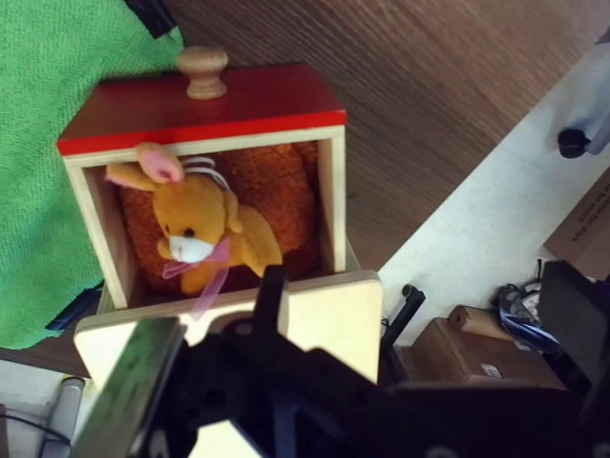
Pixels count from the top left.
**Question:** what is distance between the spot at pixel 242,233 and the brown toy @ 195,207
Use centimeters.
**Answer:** 2.9

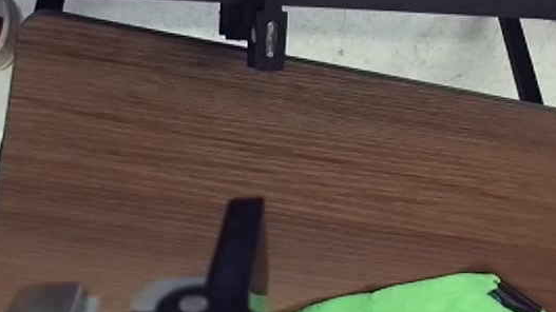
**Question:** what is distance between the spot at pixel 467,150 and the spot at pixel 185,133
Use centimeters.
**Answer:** 21.0

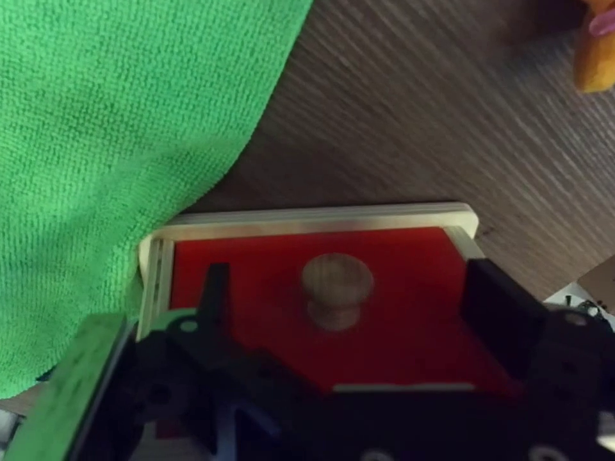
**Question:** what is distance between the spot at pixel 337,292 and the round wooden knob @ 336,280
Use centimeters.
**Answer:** 0.5

